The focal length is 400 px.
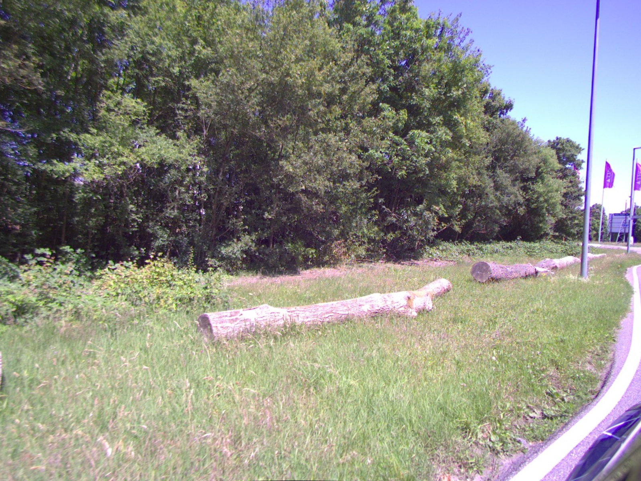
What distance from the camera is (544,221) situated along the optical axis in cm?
2689

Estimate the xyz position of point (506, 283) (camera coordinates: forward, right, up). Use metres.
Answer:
(10.02, 4.51, -1.02)

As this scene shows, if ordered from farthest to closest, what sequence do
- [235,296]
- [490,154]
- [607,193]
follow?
1. [607,193]
2. [490,154]
3. [235,296]

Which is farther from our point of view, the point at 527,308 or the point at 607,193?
the point at 607,193

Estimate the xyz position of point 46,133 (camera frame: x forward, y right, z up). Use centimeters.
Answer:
(934, -674, 253)

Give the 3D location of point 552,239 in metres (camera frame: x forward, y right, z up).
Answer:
(29.74, 16.64, 0.05)

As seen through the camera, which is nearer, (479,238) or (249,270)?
(249,270)

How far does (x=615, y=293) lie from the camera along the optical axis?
9.44 m

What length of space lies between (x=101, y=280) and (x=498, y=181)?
71.8 ft

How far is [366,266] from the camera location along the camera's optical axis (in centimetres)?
1343

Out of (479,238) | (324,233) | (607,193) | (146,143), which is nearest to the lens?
(146,143)

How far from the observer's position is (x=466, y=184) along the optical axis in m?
20.7

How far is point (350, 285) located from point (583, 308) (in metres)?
4.26

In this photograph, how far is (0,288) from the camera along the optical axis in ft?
21.0

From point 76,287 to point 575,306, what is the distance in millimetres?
10391

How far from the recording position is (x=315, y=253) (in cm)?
1336

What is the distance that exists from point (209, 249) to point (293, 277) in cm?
271

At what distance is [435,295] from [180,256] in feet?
23.6

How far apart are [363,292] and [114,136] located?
22.1 ft

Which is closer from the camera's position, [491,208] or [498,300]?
[498,300]

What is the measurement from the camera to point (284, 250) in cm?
1241

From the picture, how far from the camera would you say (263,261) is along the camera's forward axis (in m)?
11.3

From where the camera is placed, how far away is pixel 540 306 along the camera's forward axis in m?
7.44
